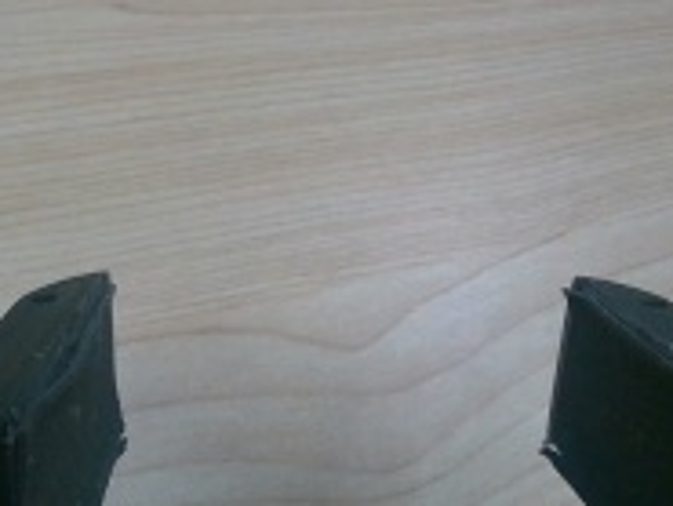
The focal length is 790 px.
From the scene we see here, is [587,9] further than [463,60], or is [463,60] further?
[587,9]

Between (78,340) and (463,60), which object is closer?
(78,340)

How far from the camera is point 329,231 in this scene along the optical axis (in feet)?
0.55

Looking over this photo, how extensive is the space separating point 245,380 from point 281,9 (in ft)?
0.36

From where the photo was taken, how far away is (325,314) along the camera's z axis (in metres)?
0.15

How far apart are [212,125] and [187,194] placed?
0.02 m

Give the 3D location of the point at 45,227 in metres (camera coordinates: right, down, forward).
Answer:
(-0.058, -0.005, 0.155)

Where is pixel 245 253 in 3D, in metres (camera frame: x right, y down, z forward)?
(-0.019, 0.000, 0.159)

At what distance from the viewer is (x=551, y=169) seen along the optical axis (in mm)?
191

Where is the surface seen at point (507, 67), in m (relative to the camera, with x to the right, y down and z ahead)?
(0.043, -0.047, 0.212)

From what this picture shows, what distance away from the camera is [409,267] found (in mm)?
165

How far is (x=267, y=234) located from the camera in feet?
0.54

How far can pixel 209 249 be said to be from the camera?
0.16 m

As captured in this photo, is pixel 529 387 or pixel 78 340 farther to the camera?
pixel 529 387

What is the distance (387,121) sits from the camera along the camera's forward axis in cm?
19.1

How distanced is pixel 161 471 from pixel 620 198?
0.12 metres

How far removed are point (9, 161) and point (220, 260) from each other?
0.05 meters

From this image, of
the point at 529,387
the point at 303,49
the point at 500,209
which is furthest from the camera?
the point at 303,49

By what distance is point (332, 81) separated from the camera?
0.645 ft

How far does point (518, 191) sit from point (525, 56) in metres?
0.05

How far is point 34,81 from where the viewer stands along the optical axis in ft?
0.59

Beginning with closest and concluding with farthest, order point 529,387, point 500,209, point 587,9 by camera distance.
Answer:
point 529,387 → point 500,209 → point 587,9

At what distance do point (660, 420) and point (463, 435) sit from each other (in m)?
0.06
